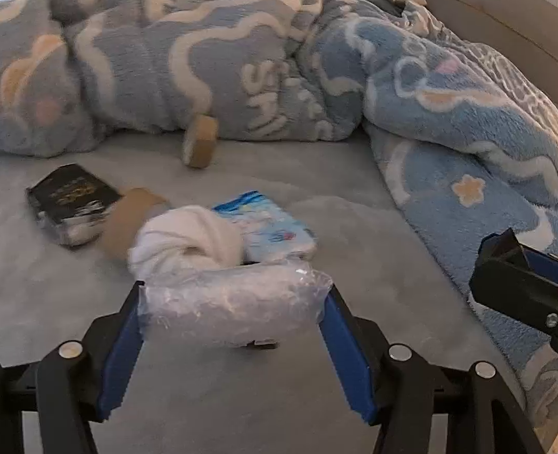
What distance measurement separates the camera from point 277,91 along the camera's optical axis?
31.4 cm

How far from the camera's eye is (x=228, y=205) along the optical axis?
23.6 centimetres

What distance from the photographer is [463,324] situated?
0.22 meters

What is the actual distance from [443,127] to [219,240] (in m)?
0.23

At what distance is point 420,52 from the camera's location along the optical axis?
257 mm

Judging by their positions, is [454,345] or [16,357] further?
[454,345]

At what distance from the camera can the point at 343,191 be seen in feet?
1.03

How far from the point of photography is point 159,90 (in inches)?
9.51

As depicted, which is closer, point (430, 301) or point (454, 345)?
point (454, 345)

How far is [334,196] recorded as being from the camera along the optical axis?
303 millimetres

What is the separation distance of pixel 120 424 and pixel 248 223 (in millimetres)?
150

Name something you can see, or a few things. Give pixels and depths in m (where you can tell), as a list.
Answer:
- crumpled clear plastic wrapper (231, 296)
- grey bed sheet (29, 329): 0.129 m
- white cloth wad (190, 244): 0.161 m
- brown cardboard tube (128, 220): 0.171 m
- tape roll (200, 143): 0.250 m
- blue tissue pack (267, 228): 0.217 m

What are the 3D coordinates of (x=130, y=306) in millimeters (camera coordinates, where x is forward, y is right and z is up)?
(92, -47, -26)

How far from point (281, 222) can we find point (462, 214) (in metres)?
0.17

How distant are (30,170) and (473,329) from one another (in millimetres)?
406

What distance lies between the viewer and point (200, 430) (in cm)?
12.7

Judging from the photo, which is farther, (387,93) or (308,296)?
(387,93)

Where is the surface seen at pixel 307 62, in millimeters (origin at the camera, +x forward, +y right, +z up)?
(361, 41, 204)
